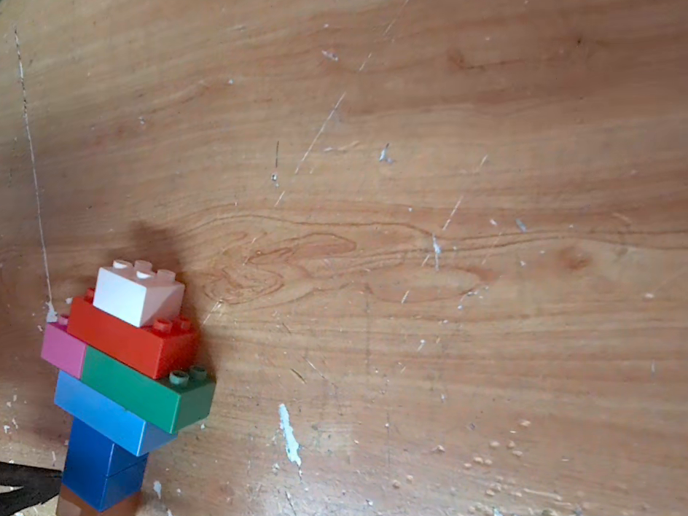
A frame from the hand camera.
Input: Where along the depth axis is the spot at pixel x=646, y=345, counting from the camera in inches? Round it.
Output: 7
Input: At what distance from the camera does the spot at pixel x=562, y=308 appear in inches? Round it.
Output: 8
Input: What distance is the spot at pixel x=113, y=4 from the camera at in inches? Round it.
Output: 11
